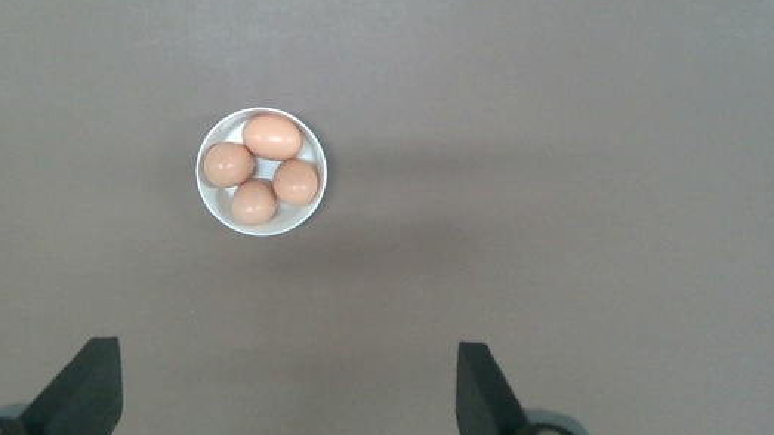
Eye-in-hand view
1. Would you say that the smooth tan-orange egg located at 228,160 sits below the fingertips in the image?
No.
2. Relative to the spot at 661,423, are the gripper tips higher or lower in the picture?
Higher.
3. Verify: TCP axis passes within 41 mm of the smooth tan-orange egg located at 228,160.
No.
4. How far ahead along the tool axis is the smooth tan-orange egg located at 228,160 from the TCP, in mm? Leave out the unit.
359
